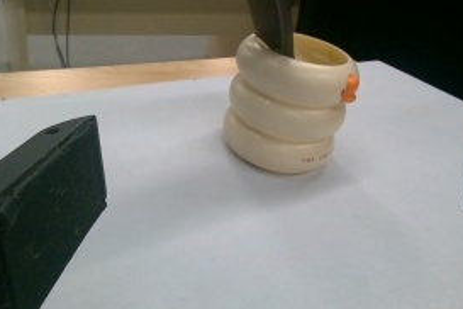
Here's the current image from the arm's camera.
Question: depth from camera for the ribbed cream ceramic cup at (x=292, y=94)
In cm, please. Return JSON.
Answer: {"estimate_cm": 27.5}

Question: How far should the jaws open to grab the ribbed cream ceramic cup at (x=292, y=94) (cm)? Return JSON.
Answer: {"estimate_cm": 9.7}

